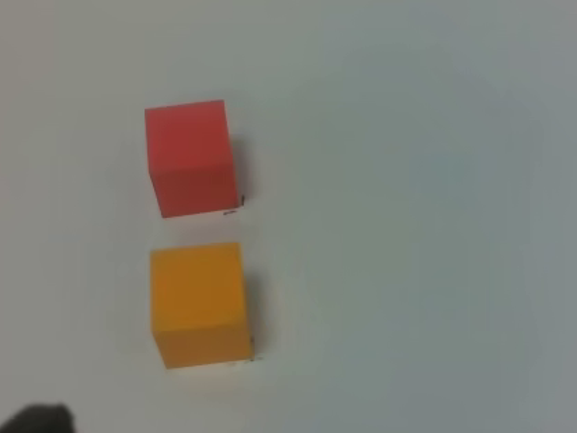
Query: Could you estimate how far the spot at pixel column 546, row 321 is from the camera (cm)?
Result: Roughly 38 cm.
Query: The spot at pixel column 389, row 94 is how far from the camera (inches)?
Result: Its depth is about 19 in.
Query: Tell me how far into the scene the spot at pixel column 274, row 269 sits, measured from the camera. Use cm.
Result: 41 cm from the camera.
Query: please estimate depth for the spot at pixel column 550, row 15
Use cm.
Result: Somewhere near 50 cm.
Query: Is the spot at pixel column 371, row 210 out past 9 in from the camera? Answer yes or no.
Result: Yes.
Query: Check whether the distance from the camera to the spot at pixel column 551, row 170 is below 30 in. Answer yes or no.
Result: Yes.
